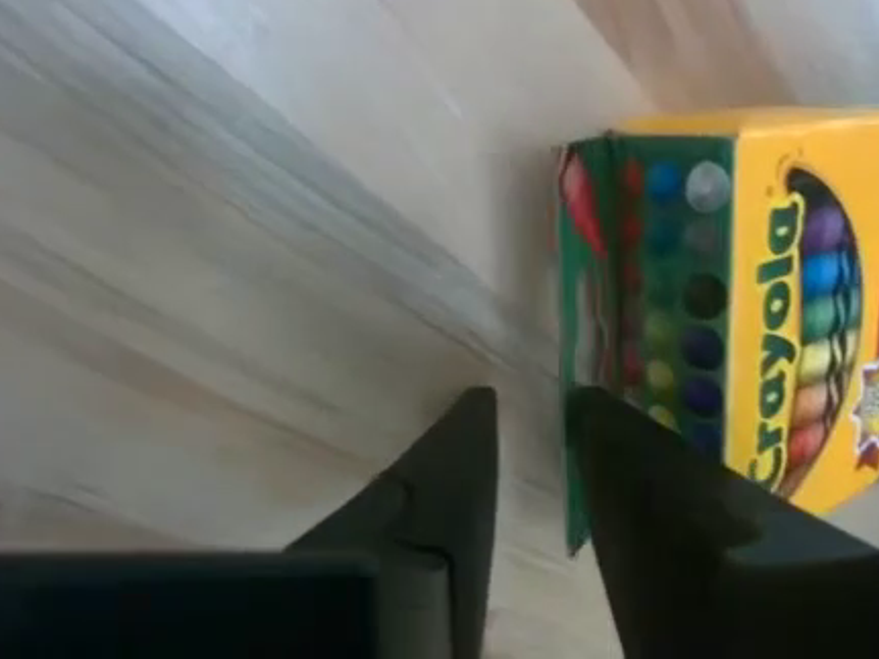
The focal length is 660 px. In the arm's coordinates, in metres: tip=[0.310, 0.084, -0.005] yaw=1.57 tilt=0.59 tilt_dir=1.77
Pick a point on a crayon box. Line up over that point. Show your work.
Crayon box: at (792, 239)
Where the gripper would land: (531, 407)
Error right in the image ≈ 0.028 m
Error up in the image ≈ 0.029 m
Image right, in the arm's axes = (cos(yaw), sin(yaw)) = (cos(1.57), sin(1.57)) = (0.001, 1.000)
Image up, in the arm's axes = (-sin(yaw), cos(yaw)) = (-1.000, 0.001)
Move = error right × image right + error up × image up = 0.028 × (0.001, 1.000) + 0.029 × (-1.000, 0.001) = (-0.029, 0.028) m
New position = tip + move = (0.310, 0.084) + (-0.029, 0.028) = (0.281, 0.112) m
Distance to move = √((-0.029)² + 0.028²) = 0.040 m
Lined up to begin with (within 0.02 m)? 0.040 ≥ 0.02, so no
